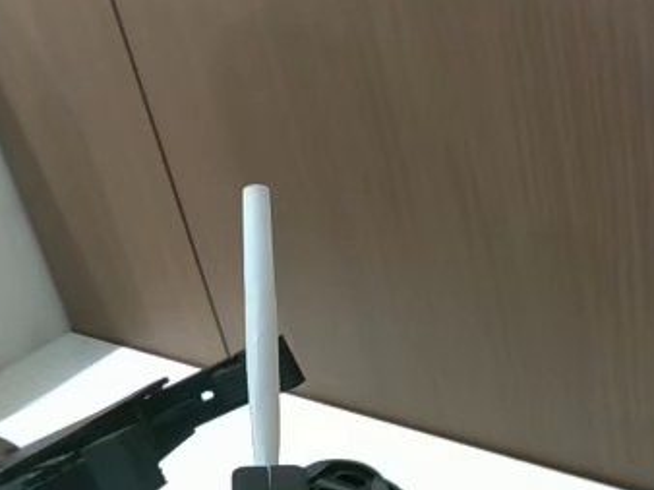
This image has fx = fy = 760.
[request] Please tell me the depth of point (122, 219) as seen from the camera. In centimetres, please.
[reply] 80.7 centimetres.
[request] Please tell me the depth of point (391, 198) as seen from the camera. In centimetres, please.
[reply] 53.8 centimetres.
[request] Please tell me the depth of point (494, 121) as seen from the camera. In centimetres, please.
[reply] 46.0 centimetres.
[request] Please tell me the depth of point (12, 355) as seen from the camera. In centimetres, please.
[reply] 96.6 centimetres.
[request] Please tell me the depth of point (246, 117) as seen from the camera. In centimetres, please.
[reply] 60.5 centimetres.
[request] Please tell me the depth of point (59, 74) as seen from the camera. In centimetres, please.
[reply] 77.0 centimetres.
